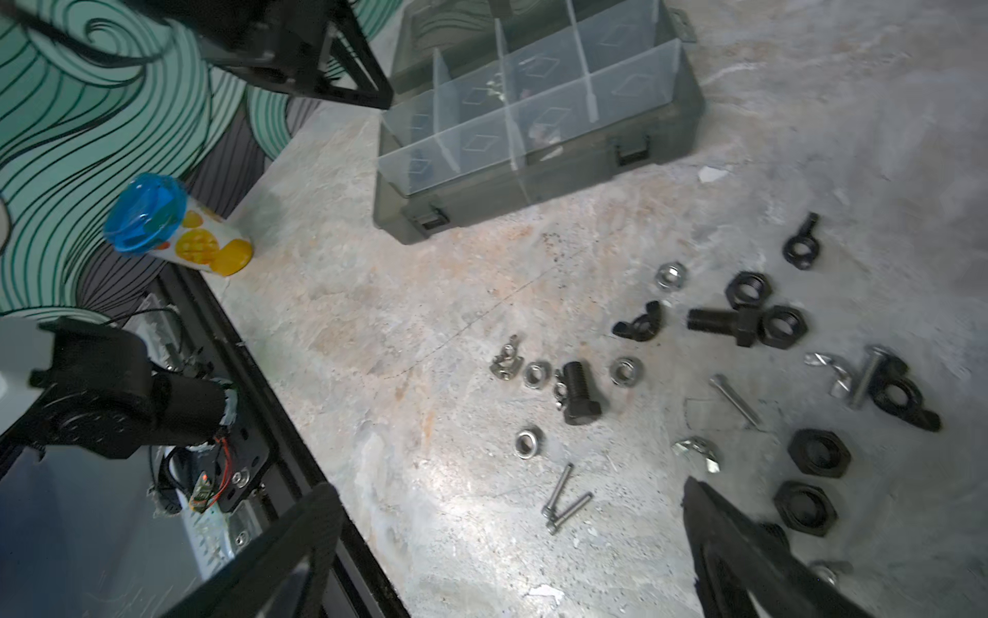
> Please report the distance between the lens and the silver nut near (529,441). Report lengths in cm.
26.8 centimeters.
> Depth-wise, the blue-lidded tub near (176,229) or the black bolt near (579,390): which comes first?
The black bolt.
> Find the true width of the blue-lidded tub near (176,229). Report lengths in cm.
8.3 centimeters.
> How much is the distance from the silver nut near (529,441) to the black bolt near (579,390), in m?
0.055 meters.
